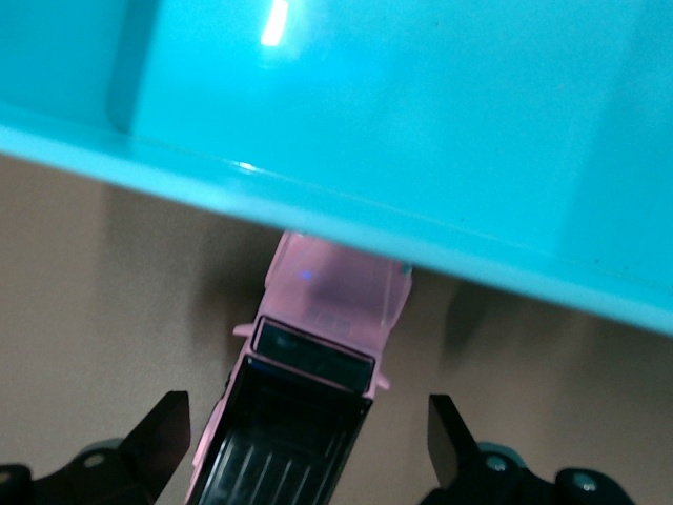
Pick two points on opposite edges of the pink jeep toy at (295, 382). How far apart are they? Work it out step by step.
Physical size ≈ 4.5 cm
Endpoints: (236, 364), (369, 406)
Size in the image = √((369 - 236)² + (406 - 364)²) = 139 px
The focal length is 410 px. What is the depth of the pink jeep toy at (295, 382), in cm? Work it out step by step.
Distance = focal length × physical size / size in the image = 410 × 4.5 / 139 = 13.3 cm
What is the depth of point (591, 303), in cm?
12.6
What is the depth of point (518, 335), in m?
0.177
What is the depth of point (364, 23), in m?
0.161
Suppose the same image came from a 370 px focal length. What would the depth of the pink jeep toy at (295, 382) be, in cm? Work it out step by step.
Distance = focal length × physical size / size in the image = 370 × 4.5 / 139 = 12.0 cm
